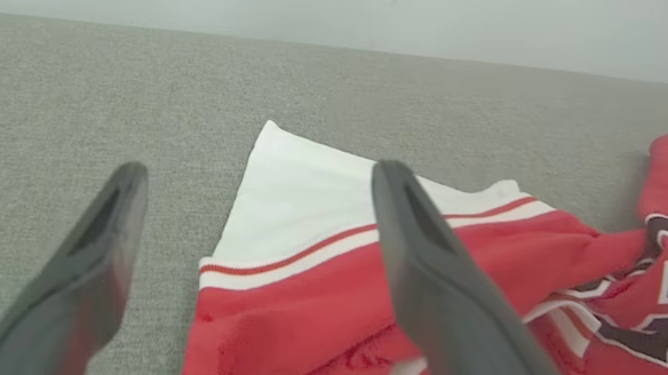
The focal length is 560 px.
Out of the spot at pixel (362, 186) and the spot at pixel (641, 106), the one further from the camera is the spot at pixel (641, 106).
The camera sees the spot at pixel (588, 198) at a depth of 334 millimeters.
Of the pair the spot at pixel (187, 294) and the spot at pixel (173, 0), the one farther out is the spot at pixel (173, 0).
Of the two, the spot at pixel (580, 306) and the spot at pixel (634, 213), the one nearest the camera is the spot at pixel (580, 306).
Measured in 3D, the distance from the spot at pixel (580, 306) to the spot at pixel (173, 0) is 474 millimeters.
